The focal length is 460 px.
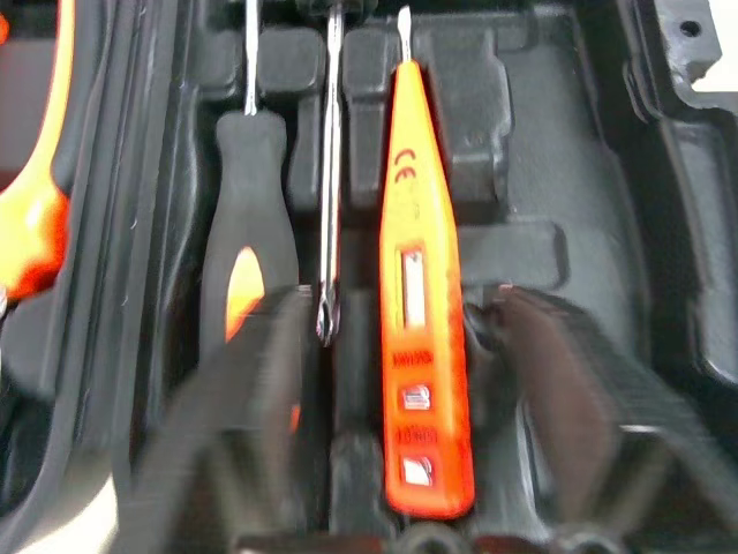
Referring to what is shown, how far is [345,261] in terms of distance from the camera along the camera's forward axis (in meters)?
0.116

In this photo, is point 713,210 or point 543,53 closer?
point 713,210

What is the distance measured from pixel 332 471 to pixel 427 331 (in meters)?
0.036

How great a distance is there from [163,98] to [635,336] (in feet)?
0.440

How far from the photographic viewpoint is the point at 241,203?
0.359 ft

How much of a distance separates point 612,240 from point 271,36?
107 millimetres

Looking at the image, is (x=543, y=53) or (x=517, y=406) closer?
(x=517, y=406)

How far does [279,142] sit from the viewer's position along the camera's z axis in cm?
11.6

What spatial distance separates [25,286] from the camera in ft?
0.351

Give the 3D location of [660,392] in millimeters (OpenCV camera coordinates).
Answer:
(43, 17, 67)

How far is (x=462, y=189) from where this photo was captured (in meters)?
0.115

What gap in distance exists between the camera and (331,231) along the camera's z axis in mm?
112

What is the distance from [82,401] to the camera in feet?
0.318

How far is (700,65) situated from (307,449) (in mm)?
131

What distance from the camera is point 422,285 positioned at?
0.330 feet

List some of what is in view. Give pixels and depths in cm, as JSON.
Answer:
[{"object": "tester", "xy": [420, 290], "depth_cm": 10.0}]

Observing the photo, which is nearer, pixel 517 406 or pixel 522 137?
pixel 517 406

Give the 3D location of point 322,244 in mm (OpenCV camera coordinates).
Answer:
(-11, -8, 112)
